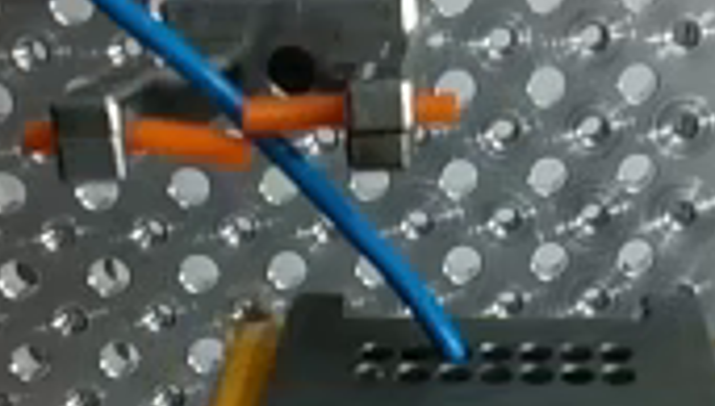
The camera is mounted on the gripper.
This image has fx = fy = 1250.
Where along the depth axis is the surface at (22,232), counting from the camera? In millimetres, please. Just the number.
290

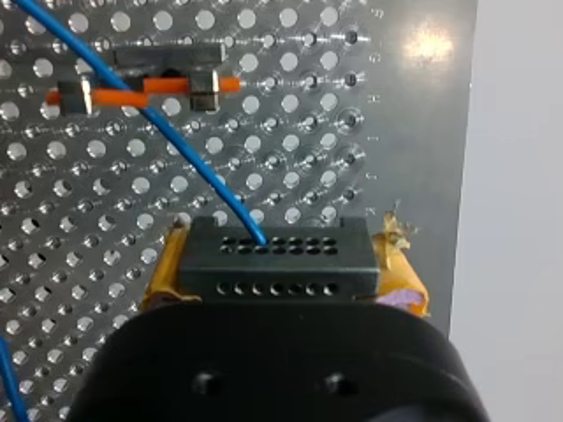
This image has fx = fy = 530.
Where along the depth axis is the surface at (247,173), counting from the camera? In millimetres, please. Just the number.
280

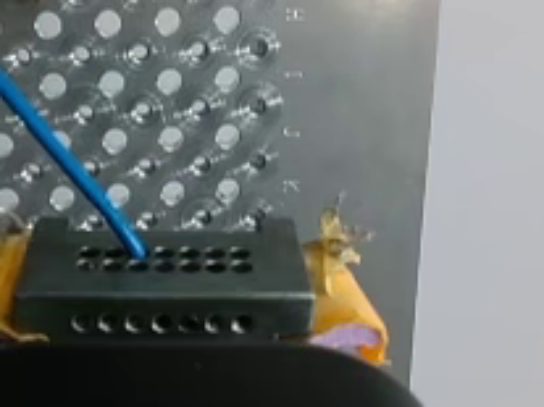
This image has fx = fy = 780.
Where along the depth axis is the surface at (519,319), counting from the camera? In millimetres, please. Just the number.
339

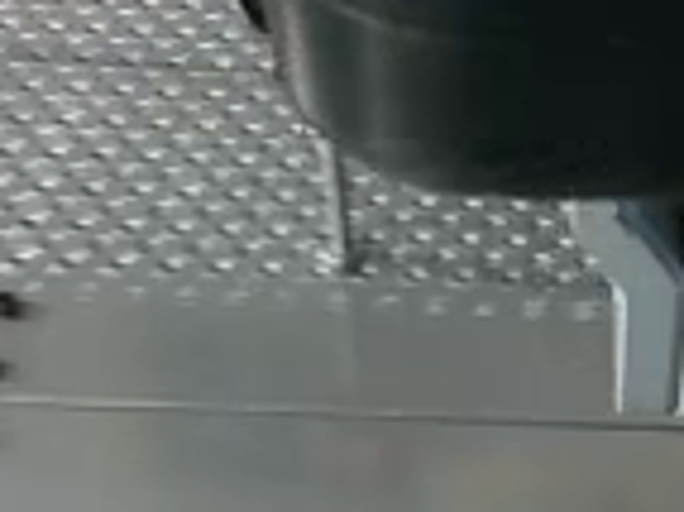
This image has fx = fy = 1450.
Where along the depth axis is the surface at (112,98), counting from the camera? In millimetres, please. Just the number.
679

